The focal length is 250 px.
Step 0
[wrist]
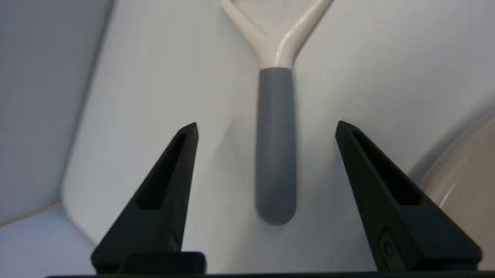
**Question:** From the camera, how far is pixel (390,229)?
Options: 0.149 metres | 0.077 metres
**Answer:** 0.077 metres

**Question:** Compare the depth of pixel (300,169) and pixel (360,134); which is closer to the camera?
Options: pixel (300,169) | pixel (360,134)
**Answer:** pixel (360,134)

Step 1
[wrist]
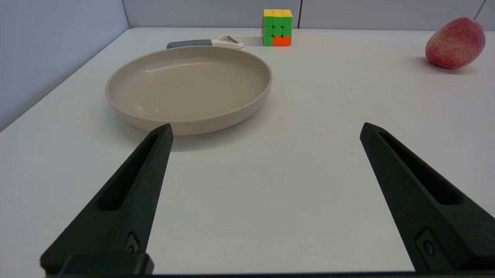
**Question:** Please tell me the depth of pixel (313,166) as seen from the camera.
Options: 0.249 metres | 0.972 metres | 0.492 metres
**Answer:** 0.249 metres

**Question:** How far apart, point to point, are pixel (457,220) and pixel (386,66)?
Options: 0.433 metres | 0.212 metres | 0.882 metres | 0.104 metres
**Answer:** 0.433 metres

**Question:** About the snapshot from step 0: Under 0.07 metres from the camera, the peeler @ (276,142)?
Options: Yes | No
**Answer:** No

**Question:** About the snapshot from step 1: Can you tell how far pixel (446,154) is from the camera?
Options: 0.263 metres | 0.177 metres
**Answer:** 0.263 metres

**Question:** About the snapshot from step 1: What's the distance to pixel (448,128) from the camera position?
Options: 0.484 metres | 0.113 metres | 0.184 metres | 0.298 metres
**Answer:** 0.298 metres

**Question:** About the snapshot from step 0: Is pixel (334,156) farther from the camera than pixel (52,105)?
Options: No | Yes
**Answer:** No

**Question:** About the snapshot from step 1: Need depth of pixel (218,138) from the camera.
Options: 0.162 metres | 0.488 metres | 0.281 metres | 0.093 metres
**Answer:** 0.281 metres

